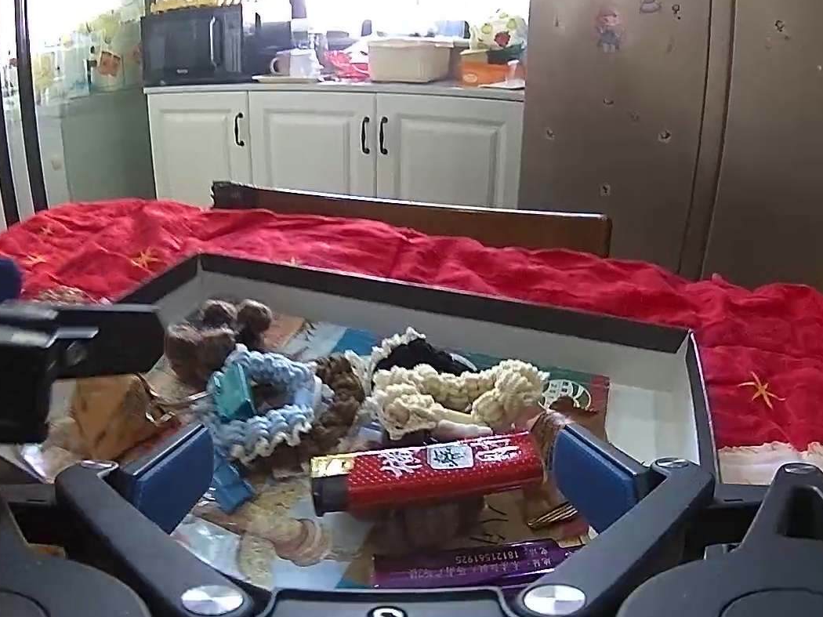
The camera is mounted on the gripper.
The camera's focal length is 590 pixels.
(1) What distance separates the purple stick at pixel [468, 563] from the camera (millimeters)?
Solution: 185 mm or so.
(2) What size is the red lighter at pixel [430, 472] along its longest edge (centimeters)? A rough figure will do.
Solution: It's 8 cm long.
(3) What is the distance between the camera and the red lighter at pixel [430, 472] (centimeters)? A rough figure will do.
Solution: The camera is 19 cm from the red lighter at pixel [430, 472].
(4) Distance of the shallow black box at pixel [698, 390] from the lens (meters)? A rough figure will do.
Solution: Roughly 0.24 m.
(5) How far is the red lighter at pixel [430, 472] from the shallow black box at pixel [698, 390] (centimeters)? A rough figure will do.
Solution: It's about 14 cm.
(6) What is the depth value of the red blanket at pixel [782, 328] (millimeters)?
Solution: 355 mm, roughly.
